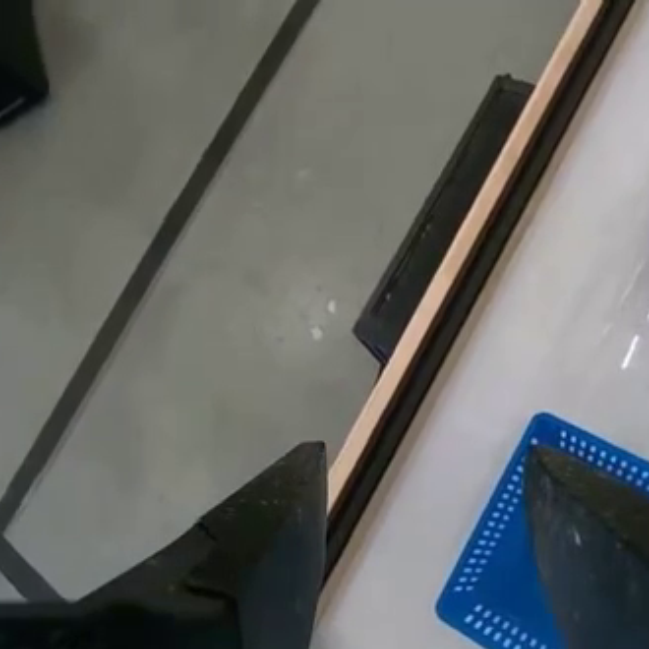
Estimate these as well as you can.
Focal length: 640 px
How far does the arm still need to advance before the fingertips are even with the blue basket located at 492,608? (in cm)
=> Close to 26.8 cm.
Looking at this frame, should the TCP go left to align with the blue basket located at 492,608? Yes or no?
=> no
